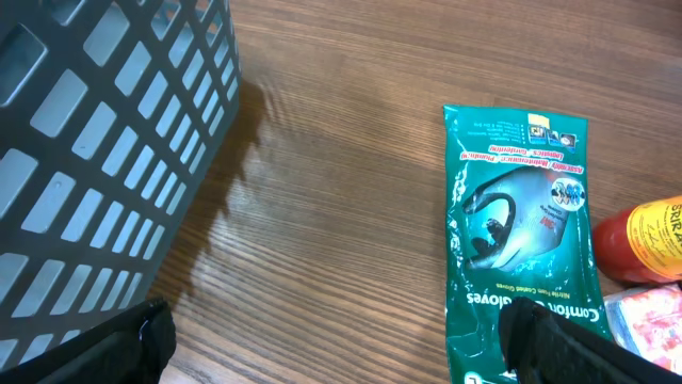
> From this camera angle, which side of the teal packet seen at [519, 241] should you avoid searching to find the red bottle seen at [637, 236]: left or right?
left
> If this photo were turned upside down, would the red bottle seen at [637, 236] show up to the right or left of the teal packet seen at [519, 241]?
left
